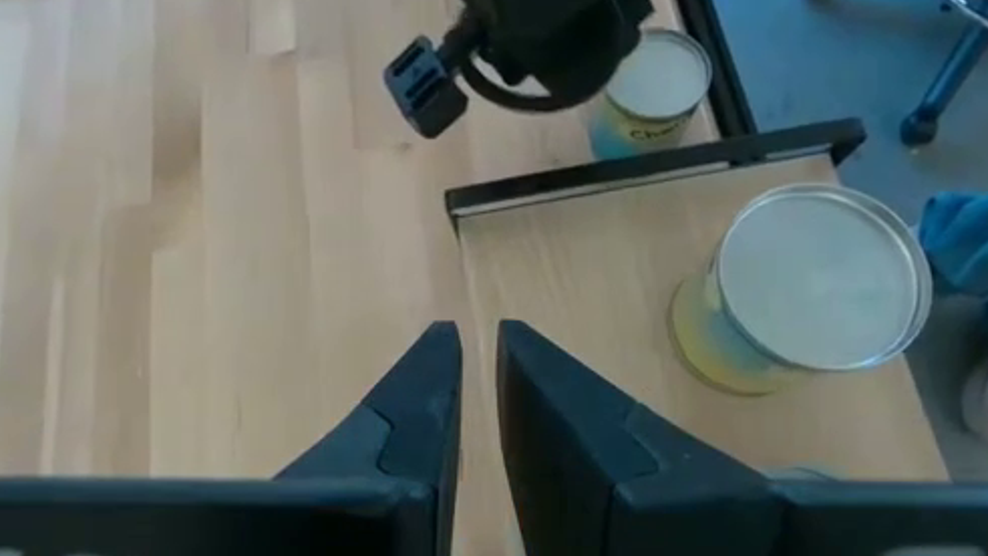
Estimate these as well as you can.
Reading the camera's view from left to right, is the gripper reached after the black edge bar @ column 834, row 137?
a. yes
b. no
b
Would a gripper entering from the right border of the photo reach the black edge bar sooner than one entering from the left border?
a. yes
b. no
a
